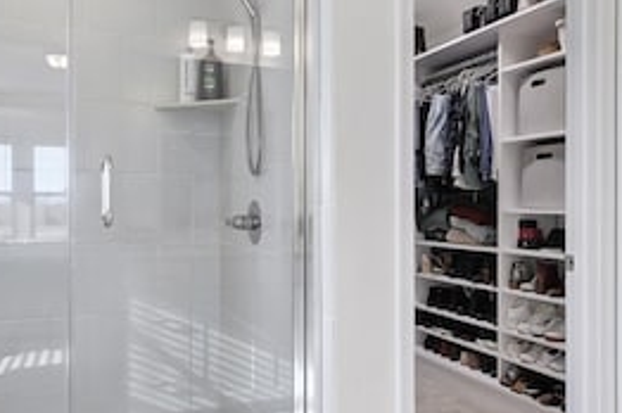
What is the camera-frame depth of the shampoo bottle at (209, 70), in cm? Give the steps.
Edge pixels: (211, 39), (210, 101)
Real size across the line of sight ≈ 24.2 cm
Apparent size = √((211 - 210)² + (101 - 39)²) = 62 px
Focal length ≈ 530 px
Distance = focal length × real size / apparent size = 530 × 24.2 / 62 = 206.9 cm
